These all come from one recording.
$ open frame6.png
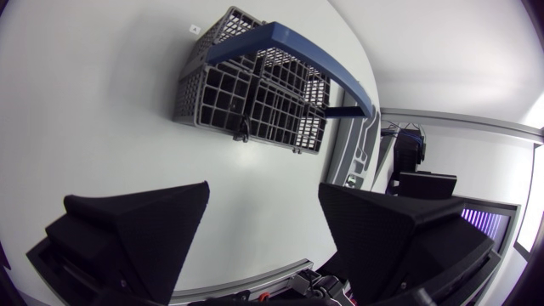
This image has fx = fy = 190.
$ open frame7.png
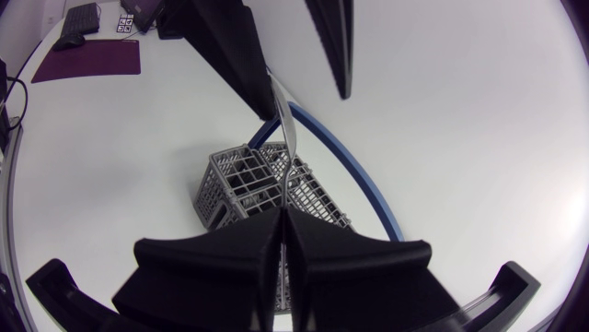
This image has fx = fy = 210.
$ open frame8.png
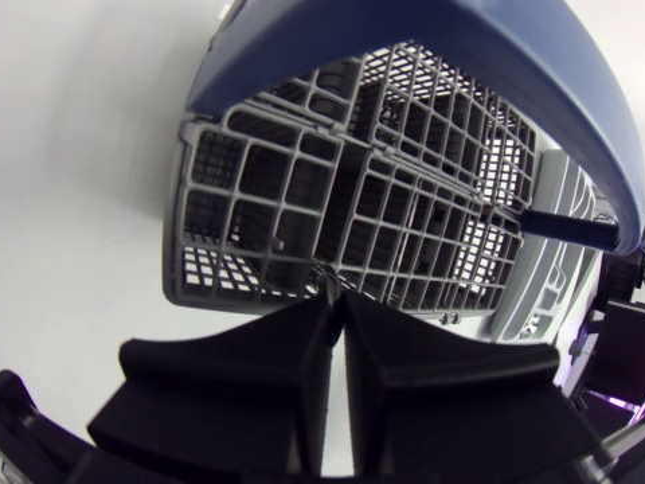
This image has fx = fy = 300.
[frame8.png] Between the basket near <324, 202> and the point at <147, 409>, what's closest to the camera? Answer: Going with the point at <147, 409>.
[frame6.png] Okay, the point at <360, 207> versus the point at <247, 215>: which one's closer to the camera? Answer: I'd say the point at <360, 207>.
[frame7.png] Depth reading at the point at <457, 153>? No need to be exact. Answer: Roughly 46 centimetres.
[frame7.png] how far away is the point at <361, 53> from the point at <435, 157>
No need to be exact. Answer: They're about 41 centimetres apart.
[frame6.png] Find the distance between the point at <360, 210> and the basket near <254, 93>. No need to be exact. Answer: My estimate is 18 centimetres.
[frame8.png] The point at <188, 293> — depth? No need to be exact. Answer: About 10 centimetres from the camera.
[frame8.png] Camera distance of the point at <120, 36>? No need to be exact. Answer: About 14 centimetres from the camera.
